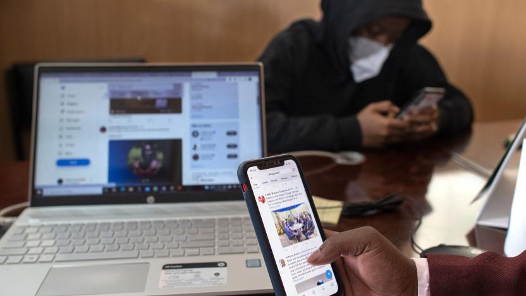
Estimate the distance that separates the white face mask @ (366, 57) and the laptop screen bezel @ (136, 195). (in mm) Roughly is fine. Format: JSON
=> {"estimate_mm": 811}
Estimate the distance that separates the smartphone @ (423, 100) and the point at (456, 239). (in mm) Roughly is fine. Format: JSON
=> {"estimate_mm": 465}
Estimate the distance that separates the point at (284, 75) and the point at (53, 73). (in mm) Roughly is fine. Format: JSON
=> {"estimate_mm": 664}
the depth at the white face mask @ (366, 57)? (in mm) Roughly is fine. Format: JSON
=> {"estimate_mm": 1739}
